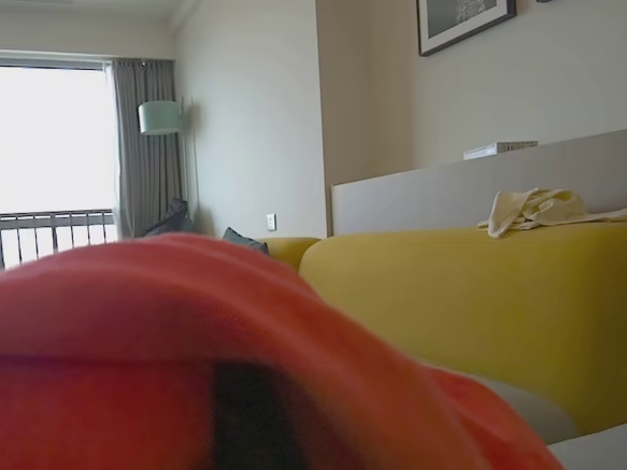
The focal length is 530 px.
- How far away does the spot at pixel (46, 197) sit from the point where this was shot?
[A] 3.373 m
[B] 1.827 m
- [A] 3.373 m
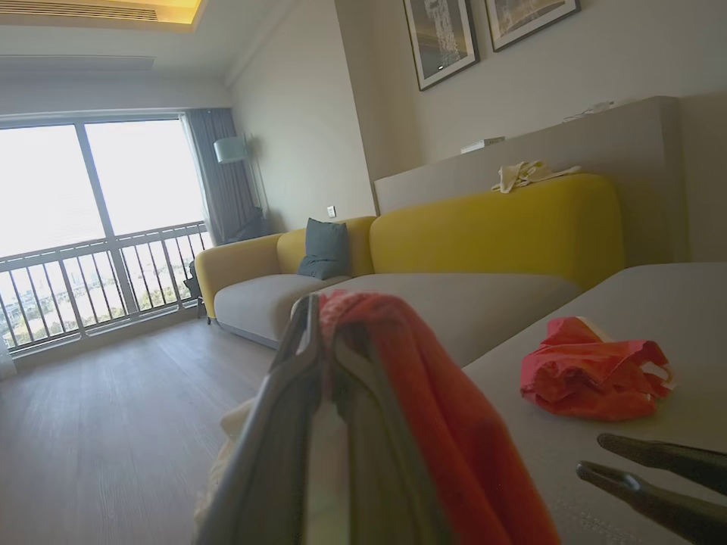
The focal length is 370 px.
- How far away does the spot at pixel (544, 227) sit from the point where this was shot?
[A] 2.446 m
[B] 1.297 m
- [B] 1.297 m
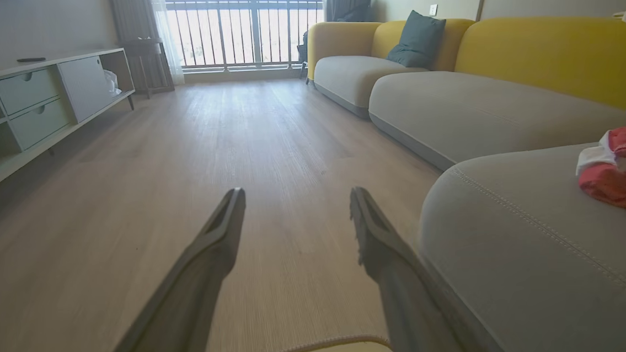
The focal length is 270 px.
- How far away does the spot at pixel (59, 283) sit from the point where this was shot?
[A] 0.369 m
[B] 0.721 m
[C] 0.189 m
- [B] 0.721 m
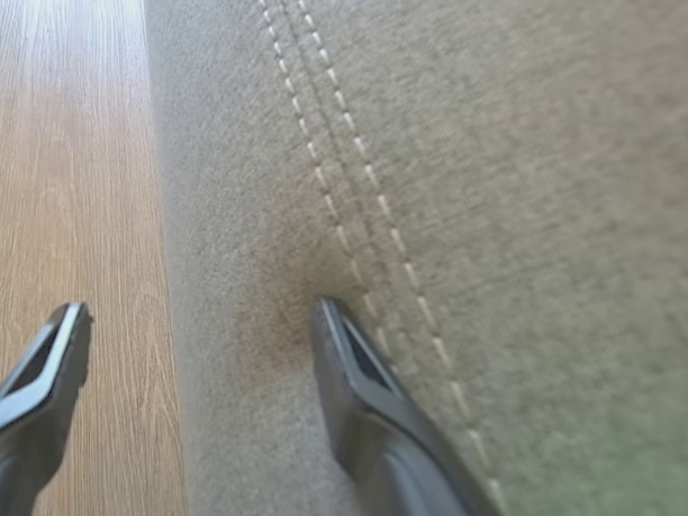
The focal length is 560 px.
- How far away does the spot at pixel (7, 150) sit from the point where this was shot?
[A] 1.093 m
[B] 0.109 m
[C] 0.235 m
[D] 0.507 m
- [D] 0.507 m
